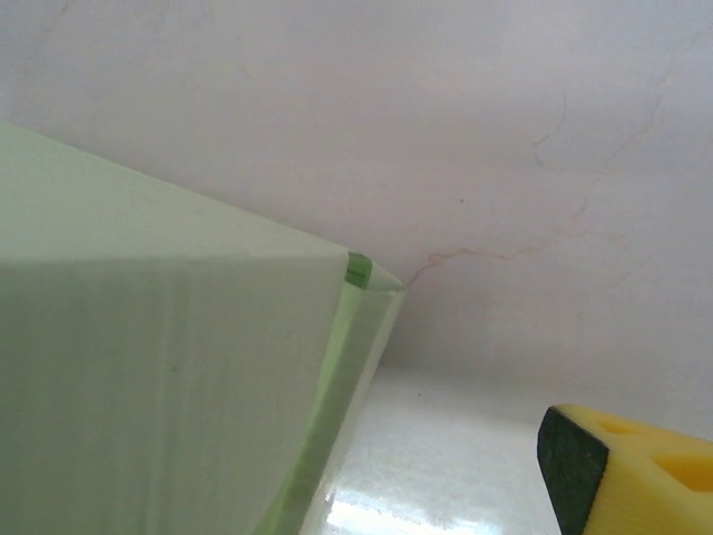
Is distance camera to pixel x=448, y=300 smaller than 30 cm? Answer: yes
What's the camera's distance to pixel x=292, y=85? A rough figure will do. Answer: around 14 cm
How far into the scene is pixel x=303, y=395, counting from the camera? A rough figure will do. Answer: around 12 cm
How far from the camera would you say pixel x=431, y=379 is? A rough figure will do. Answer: around 13 cm
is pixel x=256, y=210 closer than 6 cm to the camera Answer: no
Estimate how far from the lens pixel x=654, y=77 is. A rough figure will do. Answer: around 12 cm
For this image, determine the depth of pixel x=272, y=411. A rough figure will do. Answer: around 10 cm
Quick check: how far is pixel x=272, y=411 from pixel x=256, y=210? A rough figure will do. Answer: around 7 cm
